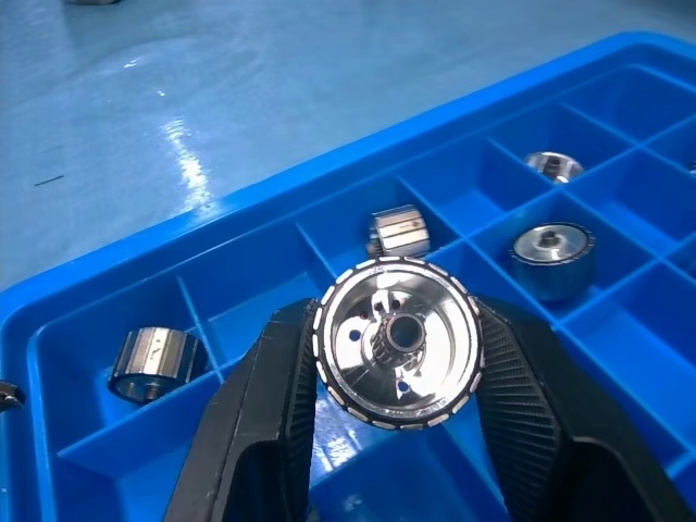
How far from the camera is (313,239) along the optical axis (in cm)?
19.7

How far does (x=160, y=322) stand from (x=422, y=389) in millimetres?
128

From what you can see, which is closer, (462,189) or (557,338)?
(557,338)

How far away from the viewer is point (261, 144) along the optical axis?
0.297 metres

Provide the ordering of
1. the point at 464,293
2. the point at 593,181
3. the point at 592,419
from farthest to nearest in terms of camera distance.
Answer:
the point at 593,181, the point at 464,293, the point at 592,419

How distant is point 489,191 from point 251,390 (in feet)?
0.639

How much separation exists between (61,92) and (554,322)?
0.397 m

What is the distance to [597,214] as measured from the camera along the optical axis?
184mm

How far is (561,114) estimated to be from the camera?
0.227 m

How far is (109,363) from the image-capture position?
0.177 meters

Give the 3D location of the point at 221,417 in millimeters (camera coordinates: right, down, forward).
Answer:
(-19, 24, 66)

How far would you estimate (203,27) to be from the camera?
1.335ft

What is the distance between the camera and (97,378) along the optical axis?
17.3 cm

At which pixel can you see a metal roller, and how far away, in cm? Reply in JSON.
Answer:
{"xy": [397, 346], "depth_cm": 8.7}

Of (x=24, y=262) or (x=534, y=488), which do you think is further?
(x=24, y=262)

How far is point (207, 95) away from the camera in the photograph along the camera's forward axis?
0.337 metres

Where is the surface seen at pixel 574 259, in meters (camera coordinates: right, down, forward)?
(0.096, 0.000, 0.177)

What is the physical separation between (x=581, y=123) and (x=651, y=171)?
0.136 feet
